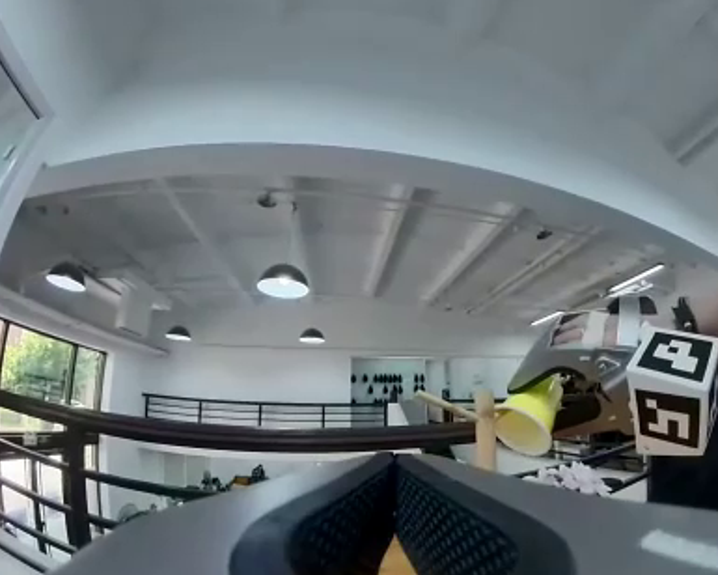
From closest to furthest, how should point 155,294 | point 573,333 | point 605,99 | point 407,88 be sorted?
point 573,333 < point 407,88 < point 605,99 < point 155,294

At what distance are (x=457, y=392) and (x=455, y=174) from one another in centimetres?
655.3

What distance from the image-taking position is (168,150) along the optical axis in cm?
116.5

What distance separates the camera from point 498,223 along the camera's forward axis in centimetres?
365.0

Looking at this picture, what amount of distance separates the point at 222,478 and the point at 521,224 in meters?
8.131

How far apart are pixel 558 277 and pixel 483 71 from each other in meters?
4.776

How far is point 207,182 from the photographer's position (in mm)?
3158

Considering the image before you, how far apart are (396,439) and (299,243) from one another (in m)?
3.950

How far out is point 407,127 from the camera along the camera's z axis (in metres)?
1.312

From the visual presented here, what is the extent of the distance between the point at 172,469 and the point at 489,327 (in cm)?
913.9

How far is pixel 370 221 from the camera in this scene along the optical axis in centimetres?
419.7

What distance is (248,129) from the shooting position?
121.9 cm

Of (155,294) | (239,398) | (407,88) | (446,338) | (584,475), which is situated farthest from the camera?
(446,338)

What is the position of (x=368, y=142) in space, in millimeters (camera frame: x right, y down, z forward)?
(33, -667, 1237)

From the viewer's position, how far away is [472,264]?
16.229 ft

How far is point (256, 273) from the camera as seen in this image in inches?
218.44

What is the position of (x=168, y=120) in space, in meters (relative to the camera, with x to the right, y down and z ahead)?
(-0.988, -0.873, 1.233)

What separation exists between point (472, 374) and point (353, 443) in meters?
6.869

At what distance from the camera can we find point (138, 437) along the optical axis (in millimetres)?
761

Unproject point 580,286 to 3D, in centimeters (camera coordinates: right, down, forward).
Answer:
(496.2, -12.9, 520.5)

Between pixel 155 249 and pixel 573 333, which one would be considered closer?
pixel 573 333

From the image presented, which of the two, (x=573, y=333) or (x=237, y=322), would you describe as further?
(x=237, y=322)
